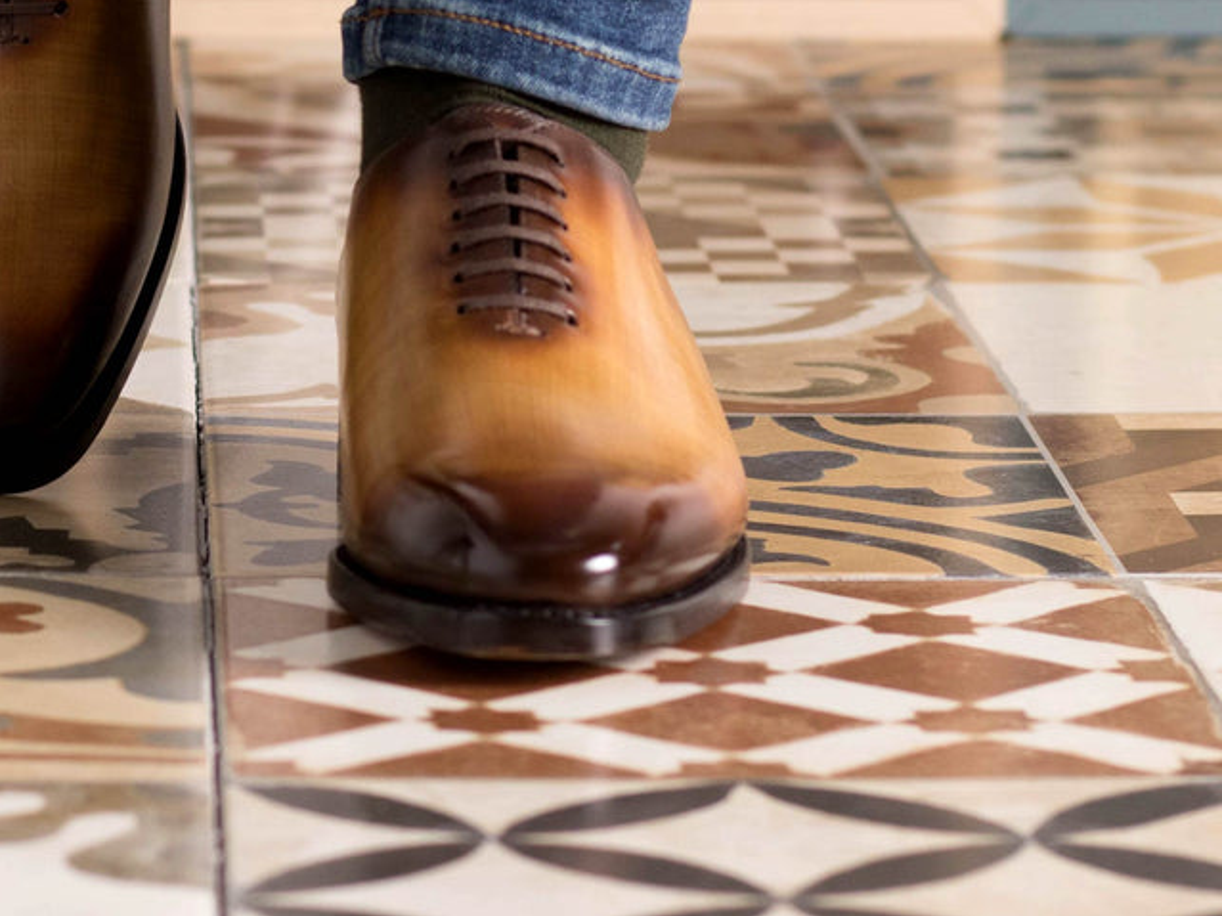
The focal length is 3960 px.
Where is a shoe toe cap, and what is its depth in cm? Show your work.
Position in the image: (547, 536)
Endpoints: (352, 536), (735, 536)
Span in the image = 735 − 352 = 383 px
Physical span ≈ 9.6 cm
Distance from the camera = focal length × physical span ÷ span in the image = 3960 × 9.6 ÷ 383 = 99.3 cm
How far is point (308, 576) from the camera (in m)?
1.064
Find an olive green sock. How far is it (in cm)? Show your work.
Position in the image: (444, 92)
Endpoints: (360, 100), (647, 138)
Span in the image = √((647 − 360)² + (138 − 100)²) = 290 px
Physical span ≈ 7.9 cm
Distance from the camera = focal length × physical span ÷ span in the image = 3960 × 7.9 ÷ 290 = 107.9 cm
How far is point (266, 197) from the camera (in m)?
1.462
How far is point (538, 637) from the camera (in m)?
0.991
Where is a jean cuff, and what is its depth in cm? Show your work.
Position in the image: (505, 56)
Endpoints: (341, 21), (674, 94)
Span in the image = √((674 − 341)² + (94 − 21)²) = 341 px
Physical span ≈ 9.2 cm
Distance from the camera = focal length × physical span ÷ span in the image = 3960 × 9.2 ÷ 341 = 106.8 cm
